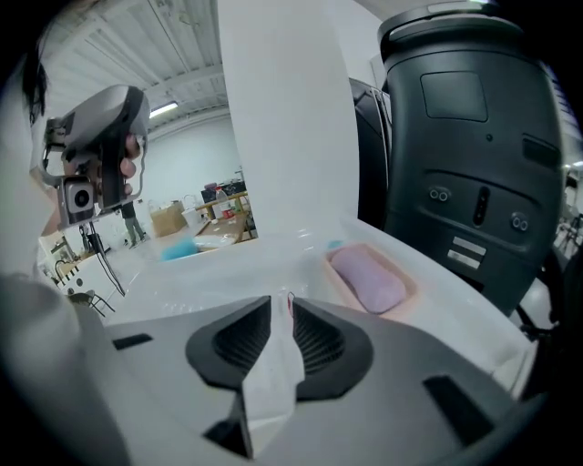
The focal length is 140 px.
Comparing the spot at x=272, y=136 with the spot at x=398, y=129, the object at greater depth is the spot at x=398, y=129.
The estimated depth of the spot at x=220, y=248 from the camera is 24.1 centimeters.
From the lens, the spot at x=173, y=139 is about 262.8 centimeters away.
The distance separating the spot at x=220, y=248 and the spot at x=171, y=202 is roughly 440.7 centimeters.
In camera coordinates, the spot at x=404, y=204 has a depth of 33.2 centimeters.
